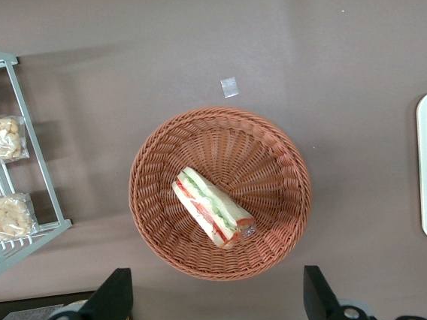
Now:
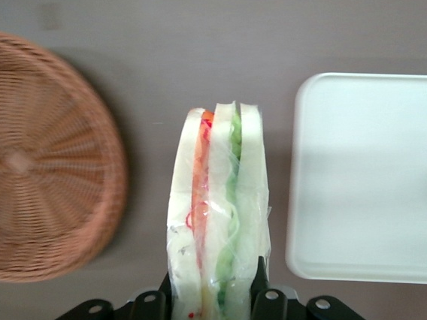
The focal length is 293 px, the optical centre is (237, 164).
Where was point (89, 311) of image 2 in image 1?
on the gripper
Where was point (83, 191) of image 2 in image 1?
[267, 205]
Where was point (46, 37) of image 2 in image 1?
[229, 102]
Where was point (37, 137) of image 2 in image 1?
[231, 172]
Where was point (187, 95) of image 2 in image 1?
[333, 124]
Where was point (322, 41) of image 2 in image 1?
out of view
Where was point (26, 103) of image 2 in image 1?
[221, 150]
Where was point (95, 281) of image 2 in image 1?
[273, 273]
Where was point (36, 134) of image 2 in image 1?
[230, 171]
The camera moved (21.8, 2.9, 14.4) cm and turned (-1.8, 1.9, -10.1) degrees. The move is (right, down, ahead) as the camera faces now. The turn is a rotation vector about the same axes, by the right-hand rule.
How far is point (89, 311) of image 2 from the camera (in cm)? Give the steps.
Same point in image 1: it moves with the camera, so can't triangulate
Estimated depth ~ 10.2 cm
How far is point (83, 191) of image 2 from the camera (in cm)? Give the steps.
Same point in image 1: (267, 205)
Lens distortion: small
Corrected for the turn = (267, 205) rotated by (1.8, -1.9, 10.1) degrees = (250, 199)
Parallax in x = 250 - 83 = 167 px
Pixels from centre = 250 - 237 = 13 px
Depth = (focal length * move right - pixels from centre * move ahead) / parallax = (293 * 21.8 - 13 * 14.4) / 167 = (6387.4 - 187.2) / 167 = 6200.2 / 167 = 37.1 cm
